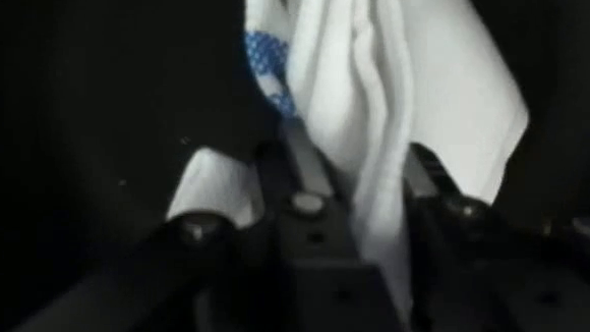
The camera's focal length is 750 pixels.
the surface at (84, 113) depth value	0.258 metres
camera-to-surface at (393, 206) distance	0.147 metres
depth reading for the surface at (546, 307)	0.104 metres
depth of the surface at (356, 185)	0.159 metres
point-to-point distance the surface at (132, 25)–the surface at (546, 307)	0.185 metres
